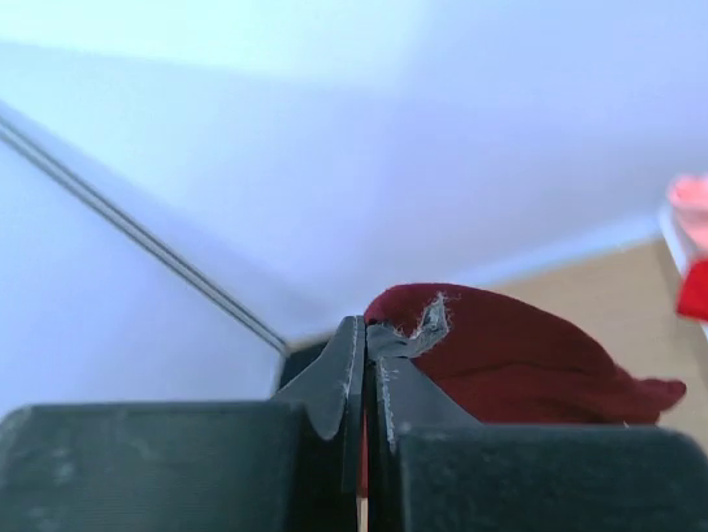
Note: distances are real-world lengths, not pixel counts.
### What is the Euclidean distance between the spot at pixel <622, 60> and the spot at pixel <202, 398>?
Somewhere around 96.5 centimeters.

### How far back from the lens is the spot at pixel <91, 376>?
92.6 centimeters or so.

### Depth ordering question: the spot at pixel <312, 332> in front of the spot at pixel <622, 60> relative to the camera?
No.

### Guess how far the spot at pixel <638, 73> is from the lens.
The depth is 63.2 centimeters.

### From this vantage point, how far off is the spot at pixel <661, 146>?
Depth: 69.5 centimeters.

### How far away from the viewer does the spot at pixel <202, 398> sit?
About 108.0 centimeters from the camera.

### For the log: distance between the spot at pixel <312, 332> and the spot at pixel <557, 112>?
approx 76.0 centimeters

